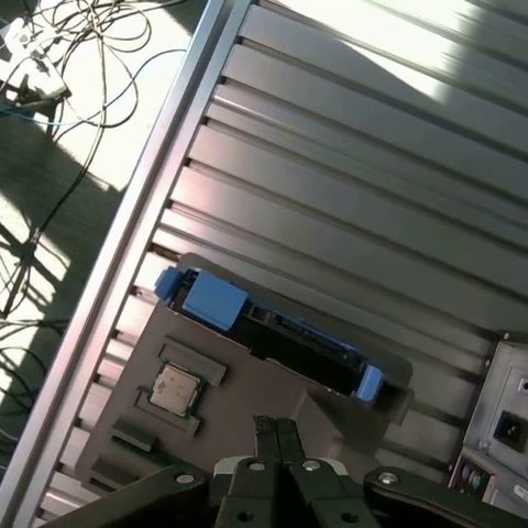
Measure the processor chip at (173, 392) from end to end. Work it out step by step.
Real size ≈ 3.5 cm
Opposite edges: (165, 410), (185, 370)
Size in the image = √((185 − 165)² + (410 − 370)²) = 45 px
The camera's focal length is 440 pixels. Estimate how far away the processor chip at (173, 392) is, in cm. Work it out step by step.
Depth = focal length × real size / size in the image = 440 × 3.5 / 45 = 34.2 cm
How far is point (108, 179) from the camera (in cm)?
122.3
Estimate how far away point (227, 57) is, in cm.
38.0
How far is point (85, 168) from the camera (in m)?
1.223
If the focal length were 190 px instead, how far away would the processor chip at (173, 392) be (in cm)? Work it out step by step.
Depth = focal length × real size / size in the image = 190 × 3.5 / 45 = 14.8 cm
